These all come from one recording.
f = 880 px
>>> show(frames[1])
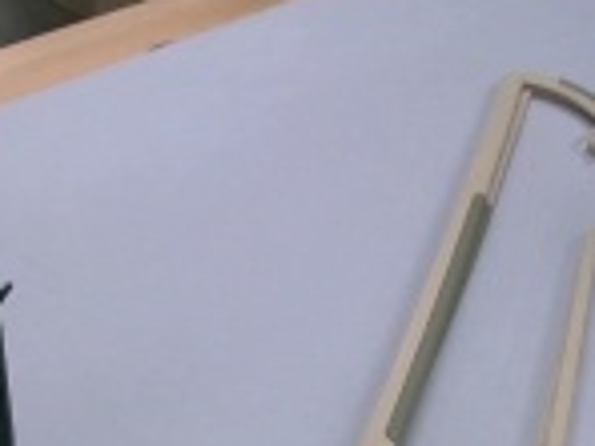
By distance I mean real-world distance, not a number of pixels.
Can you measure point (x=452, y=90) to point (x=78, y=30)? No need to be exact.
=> 25 centimetres
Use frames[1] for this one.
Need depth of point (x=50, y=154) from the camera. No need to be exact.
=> 43 centimetres
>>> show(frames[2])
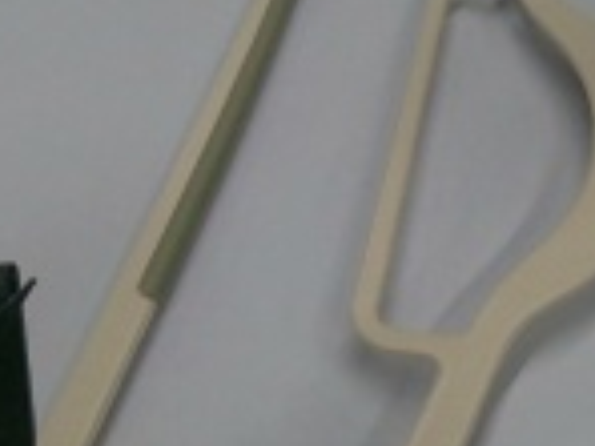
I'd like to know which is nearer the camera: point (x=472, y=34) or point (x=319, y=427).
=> point (x=319, y=427)
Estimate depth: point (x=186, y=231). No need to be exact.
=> 22 centimetres
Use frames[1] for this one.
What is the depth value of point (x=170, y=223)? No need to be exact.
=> 39 centimetres
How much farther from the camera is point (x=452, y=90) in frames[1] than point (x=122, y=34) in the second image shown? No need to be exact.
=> 22 centimetres
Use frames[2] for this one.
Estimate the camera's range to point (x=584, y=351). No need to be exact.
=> 20 centimetres
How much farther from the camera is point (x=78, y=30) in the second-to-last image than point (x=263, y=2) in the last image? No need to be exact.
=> 30 centimetres
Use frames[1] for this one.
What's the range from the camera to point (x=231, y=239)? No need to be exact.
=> 38 centimetres
